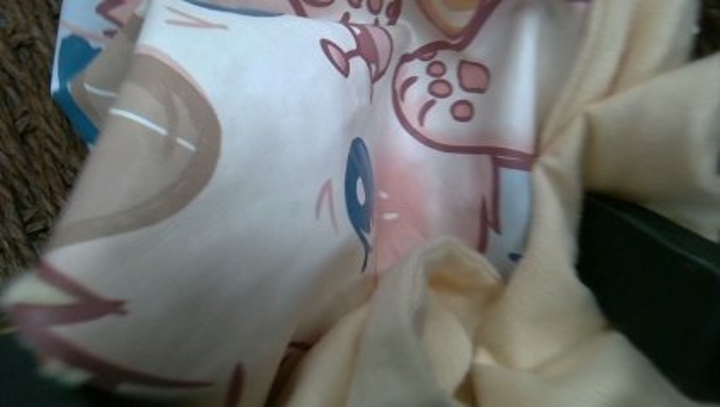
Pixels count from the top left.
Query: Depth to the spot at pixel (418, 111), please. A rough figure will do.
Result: Measured from the camera, the spot at pixel (418, 111) is 5 in away.
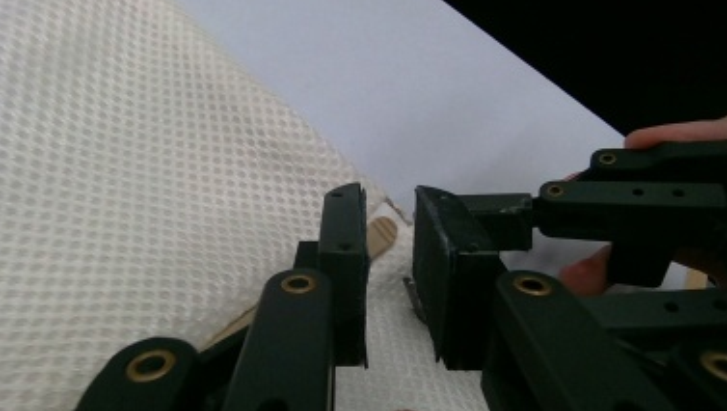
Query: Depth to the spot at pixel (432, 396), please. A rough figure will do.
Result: Measured from the camera, the spot at pixel (432, 396) is 5 in away.
